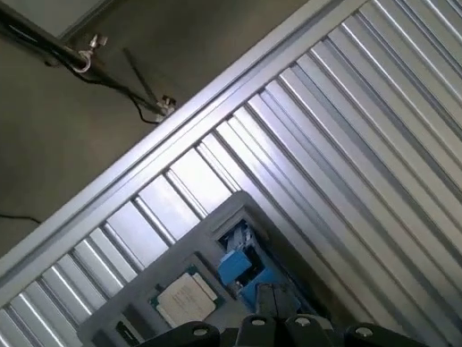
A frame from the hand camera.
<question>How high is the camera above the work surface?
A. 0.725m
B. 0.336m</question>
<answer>B</answer>
